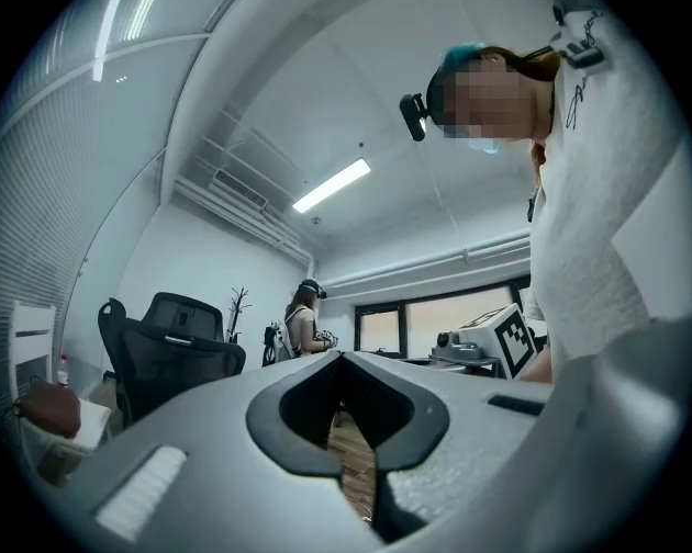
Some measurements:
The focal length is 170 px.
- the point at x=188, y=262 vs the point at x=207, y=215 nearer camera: The point at x=188, y=262.
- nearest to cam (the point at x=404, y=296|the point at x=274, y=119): The point at x=274, y=119.
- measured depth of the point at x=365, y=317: 10.2 feet.
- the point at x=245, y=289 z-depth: 8.7 feet.
